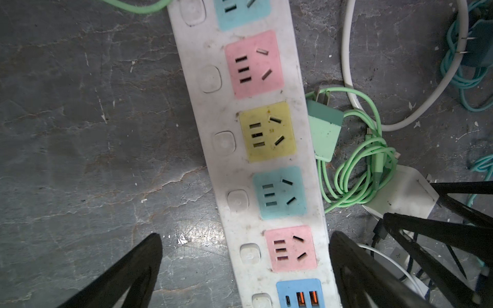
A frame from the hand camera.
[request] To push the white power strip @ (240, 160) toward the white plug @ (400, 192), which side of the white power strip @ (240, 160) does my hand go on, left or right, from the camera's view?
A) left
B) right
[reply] A) left
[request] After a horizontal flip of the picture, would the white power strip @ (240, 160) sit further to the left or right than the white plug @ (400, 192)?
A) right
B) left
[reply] A) right
